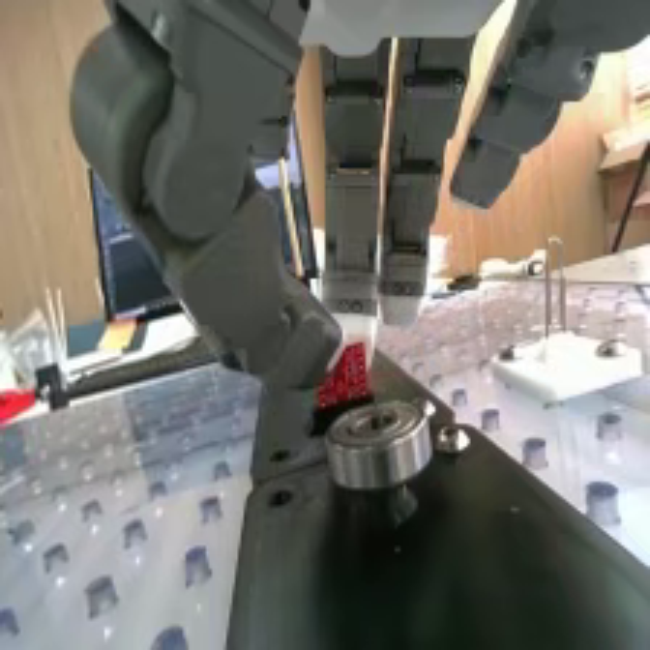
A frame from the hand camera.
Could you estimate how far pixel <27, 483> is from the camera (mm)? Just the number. 195
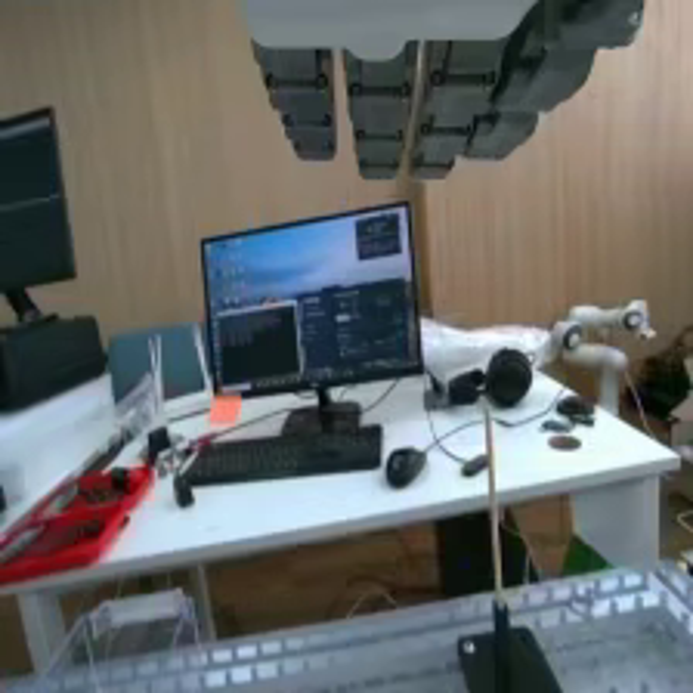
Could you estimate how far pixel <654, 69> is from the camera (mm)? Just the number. 2468
